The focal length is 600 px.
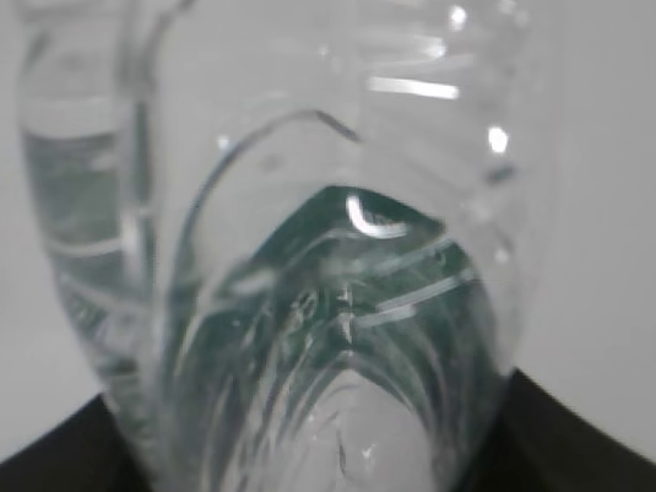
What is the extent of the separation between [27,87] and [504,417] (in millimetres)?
286

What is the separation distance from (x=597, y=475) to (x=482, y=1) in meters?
0.318

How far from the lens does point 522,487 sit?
0.075 m

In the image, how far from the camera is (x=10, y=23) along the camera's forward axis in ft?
0.898

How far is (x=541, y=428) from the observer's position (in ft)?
0.265

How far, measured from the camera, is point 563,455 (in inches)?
2.93

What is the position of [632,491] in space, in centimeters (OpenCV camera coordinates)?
(3.2, 2.6, 6.7)

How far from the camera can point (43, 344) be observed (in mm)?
341

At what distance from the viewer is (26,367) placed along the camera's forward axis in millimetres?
331

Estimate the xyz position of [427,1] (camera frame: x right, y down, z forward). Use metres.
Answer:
(0.056, -0.138, 0.336)

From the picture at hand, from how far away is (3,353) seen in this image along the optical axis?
12.22 inches

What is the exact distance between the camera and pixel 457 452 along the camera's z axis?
0.346 ft

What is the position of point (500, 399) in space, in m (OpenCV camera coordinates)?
(0.025, 0.022, 0.090)

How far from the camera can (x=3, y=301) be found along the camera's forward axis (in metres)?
0.304
